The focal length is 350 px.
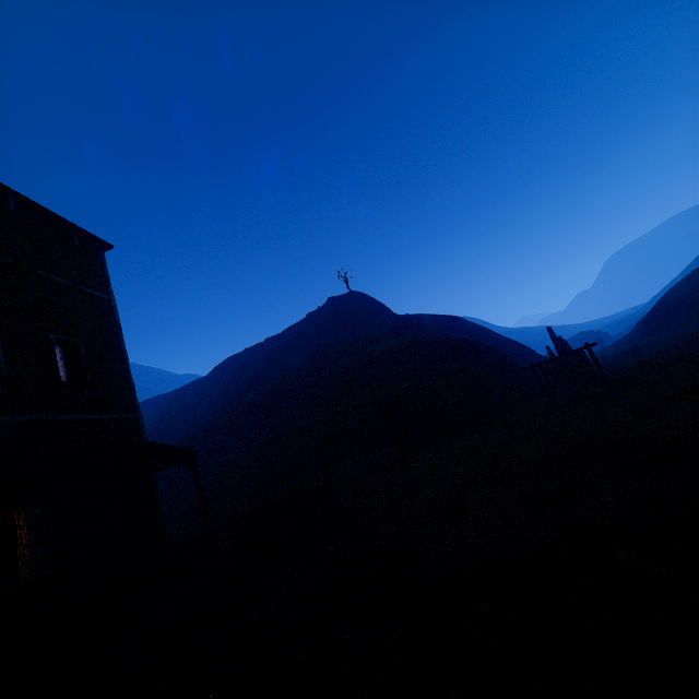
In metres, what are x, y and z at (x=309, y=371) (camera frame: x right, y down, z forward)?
(-3.82, 2.15, 33.50)

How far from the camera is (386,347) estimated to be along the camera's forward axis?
27.2 metres

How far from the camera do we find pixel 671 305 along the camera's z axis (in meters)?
37.0

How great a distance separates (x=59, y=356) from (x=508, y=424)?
1774cm

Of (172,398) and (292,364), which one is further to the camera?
(172,398)

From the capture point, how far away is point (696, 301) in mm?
33656

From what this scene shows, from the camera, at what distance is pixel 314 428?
20219mm

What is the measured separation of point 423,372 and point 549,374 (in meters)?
8.16

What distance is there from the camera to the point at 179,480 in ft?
84.5

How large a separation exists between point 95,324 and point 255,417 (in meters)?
20.4

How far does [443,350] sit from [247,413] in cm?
1751

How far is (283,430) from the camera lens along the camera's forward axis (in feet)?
72.5

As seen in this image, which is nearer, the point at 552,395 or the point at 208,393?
the point at 552,395

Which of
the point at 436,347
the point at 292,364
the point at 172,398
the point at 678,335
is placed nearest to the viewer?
the point at 436,347

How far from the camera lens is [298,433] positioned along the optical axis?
20781mm

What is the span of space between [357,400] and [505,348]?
24779 millimetres

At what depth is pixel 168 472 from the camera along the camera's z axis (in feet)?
91.1

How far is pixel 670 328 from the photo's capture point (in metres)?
34.5

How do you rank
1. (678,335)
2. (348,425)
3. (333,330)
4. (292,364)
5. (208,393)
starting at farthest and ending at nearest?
(208,393) → (333,330) → (292,364) → (678,335) → (348,425)

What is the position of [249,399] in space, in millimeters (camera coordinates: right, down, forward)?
(-9543, 4746, 33375)

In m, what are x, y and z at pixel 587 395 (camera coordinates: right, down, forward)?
(11.06, 2.16, 16.27)

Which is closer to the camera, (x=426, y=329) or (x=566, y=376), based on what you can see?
(x=566, y=376)

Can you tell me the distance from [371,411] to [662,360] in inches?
586
